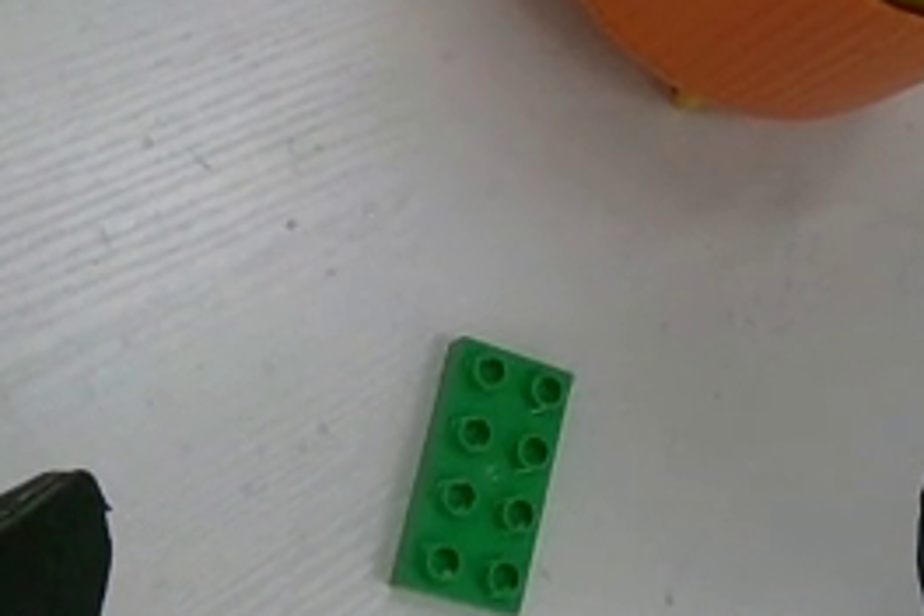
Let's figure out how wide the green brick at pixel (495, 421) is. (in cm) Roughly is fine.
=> 3 cm
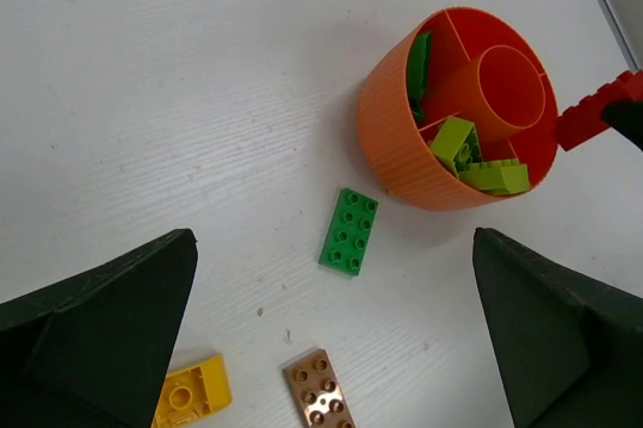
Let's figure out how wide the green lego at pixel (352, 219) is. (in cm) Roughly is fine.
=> 3 cm
